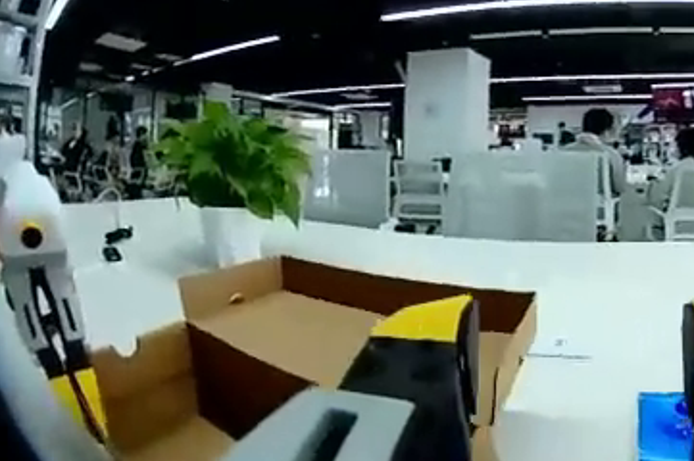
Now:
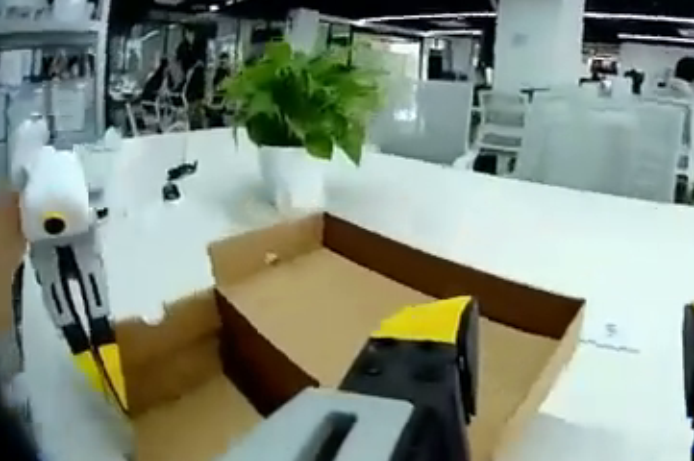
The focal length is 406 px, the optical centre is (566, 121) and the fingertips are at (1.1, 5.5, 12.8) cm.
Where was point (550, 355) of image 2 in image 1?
[505, 349]
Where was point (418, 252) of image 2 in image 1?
[388, 279]
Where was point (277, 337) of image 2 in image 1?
[262, 356]
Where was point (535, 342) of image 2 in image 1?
[496, 338]
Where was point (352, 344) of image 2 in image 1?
[348, 348]
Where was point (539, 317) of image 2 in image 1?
[502, 318]
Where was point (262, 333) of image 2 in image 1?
[244, 351]
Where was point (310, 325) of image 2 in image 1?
[291, 346]
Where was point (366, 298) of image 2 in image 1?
[339, 325]
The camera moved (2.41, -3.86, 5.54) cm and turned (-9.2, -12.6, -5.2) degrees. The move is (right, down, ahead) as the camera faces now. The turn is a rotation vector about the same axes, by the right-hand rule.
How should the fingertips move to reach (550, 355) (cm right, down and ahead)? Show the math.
Same point in image 1: (505, 349)
Lens distortion: large, but it mostly cancels out here
With the camera's turn undone = (505, 349) rotated by (9.2, 12.6, 5.2) degrees = (580, 265)
Shift in y = 265 − 355 = -90 px
Pixels from centre = 265 − 121 = 144 px
Depth = (focal length × move down − pixels from centre × move ahead) / shift = (406 × (-3.86) − 144 × 5.54) / (-90) = (-1567.16 − 797.76) / (-90) = -2364.92 / (-90) = 26.3 cm
Right of the camera ≈ -1.2 cm
Down from the camera ≈ 17.3 cm
From the fingertips = (right, down, depth) − fingertips = (-1.2, 17.3, 26.3) − (1.1, 5.5, 12.8) = (-2.3, 11.8, 13.5) cm
Is that point where the fingertips would close? no
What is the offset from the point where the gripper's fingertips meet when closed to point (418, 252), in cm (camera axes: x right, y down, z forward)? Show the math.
Same point in image 1: (388, 279)
Lens distortion: too large to triangulate
Depth ≈ 33.2 cm
Right of the camera ≈ -13.3 cm
Down from the camera ≈ 11.7 cm
From the fingertips = (right, down, depth) − fingertips = (-13.3, 11.7, 33.2) − (1.1, 5.5, 12.8) = (-14.4, 6.2, 20.4) cm
Is that point where the fingertips would close? no
